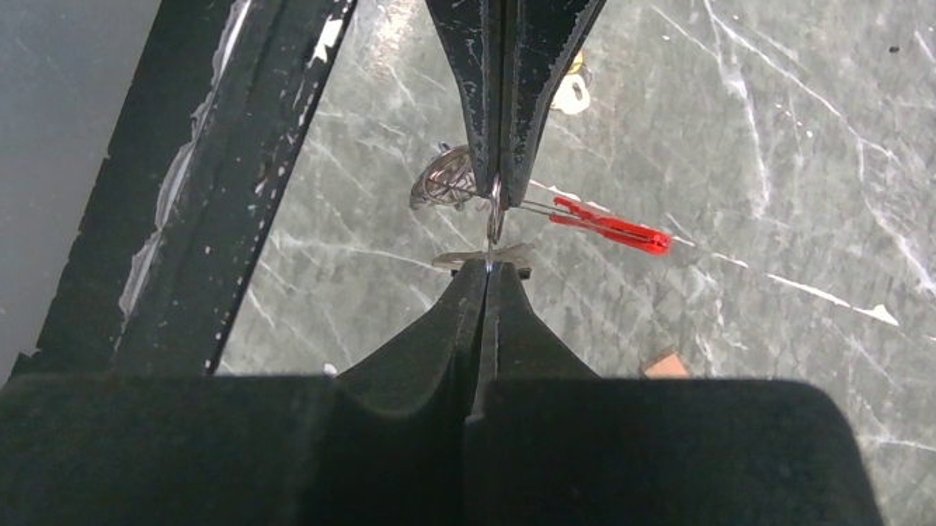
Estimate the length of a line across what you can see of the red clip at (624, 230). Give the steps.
Real span ≈ 7.5 cm
Edge pixels: (567, 212), (670, 245)
Apparent span = √((670 − 567)² + (245 − 212)²) = 108 px
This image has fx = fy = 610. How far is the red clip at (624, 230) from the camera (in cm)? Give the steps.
Depth = focal length × real span ÷ apparent span = 610 × 7.5 ÷ 108 = 42.4 cm
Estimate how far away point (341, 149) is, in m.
0.415
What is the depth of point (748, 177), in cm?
42.0
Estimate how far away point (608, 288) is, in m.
0.421
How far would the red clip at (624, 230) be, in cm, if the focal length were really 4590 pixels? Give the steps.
Depth = focal length × real span ÷ apparent span = 4590 × 7.5 ÷ 108 = 318.8 cm
